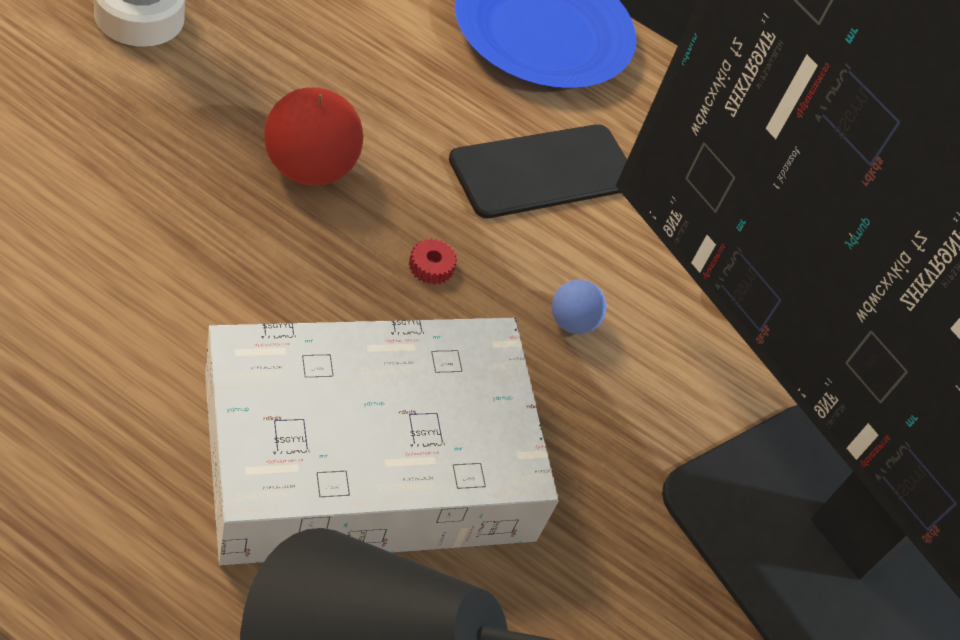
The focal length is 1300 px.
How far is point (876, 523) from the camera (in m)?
0.900
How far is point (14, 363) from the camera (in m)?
0.905
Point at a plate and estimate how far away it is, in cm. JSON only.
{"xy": [551, 38], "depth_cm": 122.0}
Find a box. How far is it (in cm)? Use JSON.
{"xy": [375, 435], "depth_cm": 86.0}
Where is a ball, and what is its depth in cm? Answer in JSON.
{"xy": [579, 306], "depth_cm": 99.3}
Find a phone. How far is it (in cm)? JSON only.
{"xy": [539, 170], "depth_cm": 111.0}
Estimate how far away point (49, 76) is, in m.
1.066
